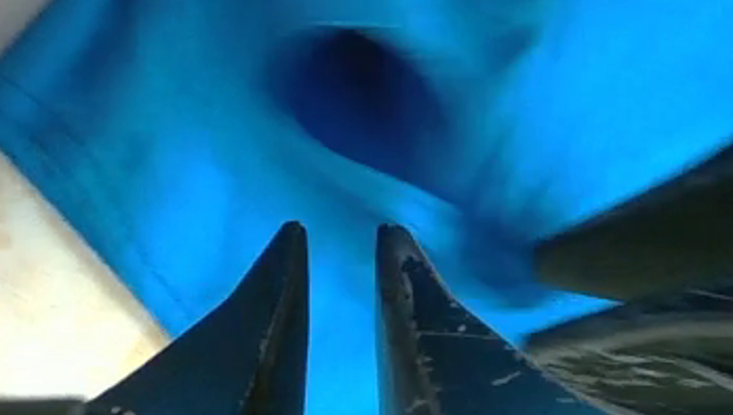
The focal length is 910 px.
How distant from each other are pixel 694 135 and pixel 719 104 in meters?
0.016

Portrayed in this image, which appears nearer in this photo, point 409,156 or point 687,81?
point 409,156

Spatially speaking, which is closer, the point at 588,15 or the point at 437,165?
the point at 437,165

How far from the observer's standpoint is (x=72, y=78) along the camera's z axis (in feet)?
0.505

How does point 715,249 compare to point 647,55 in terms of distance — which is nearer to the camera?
point 715,249

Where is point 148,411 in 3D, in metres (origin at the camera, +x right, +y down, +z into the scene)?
(-0.018, 0.017, 0.077)

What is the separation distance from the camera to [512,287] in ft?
0.830

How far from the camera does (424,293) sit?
11.4 cm

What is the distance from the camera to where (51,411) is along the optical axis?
0.114 ft

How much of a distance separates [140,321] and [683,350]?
10.6cm

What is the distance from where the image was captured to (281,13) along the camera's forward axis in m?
0.173

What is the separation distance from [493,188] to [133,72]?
0.383ft

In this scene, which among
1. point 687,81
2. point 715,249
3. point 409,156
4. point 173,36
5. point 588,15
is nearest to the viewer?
point 173,36

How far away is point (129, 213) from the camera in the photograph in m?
0.171

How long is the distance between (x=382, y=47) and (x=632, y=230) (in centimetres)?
6.6

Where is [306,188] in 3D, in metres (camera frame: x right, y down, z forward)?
(-0.013, -0.005, 0.200)

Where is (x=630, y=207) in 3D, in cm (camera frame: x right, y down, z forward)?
(5.6, 0.0, 19.4)

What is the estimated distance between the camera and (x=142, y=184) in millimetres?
171

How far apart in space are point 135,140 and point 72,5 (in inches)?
1.12

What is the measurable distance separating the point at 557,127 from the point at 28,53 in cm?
16.7

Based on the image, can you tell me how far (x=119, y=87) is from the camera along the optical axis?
6.32 inches

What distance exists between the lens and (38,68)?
0.488 feet

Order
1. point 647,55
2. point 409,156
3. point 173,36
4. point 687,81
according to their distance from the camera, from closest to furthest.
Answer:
point 173,36 < point 409,156 < point 647,55 < point 687,81
